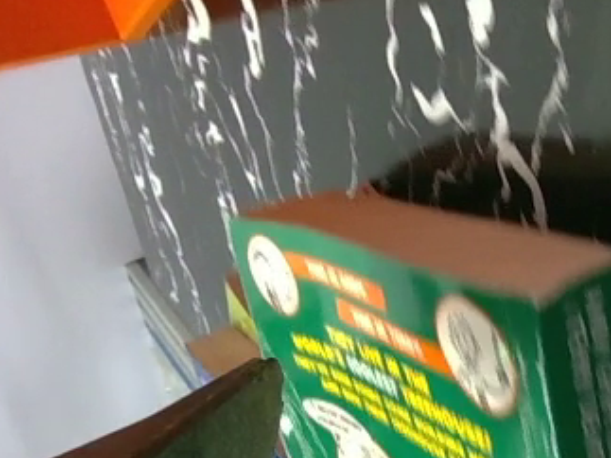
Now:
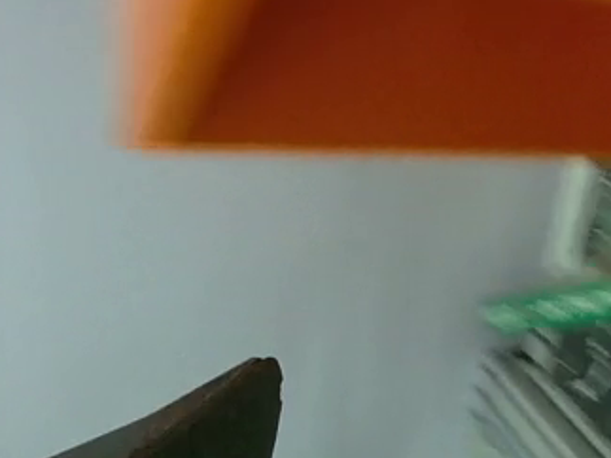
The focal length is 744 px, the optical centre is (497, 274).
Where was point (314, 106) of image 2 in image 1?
out of view
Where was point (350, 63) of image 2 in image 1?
out of view
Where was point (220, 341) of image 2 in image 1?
out of view
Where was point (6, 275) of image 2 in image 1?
out of view
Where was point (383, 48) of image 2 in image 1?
out of view
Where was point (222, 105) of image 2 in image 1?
out of view
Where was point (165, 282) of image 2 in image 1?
out of view
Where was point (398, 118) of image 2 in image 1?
out of view
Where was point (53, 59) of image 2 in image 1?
out of view
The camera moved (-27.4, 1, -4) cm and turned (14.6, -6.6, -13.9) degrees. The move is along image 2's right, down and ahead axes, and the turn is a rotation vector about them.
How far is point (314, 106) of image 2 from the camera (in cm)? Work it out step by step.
Match in image 1: out of view, so can't triangulate
Estimated depth ~ 29.3 cm
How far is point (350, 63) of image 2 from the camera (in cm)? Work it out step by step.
Match in image 1: out of view, so can't triangulate
Estimated depth ~ 29.8 cm
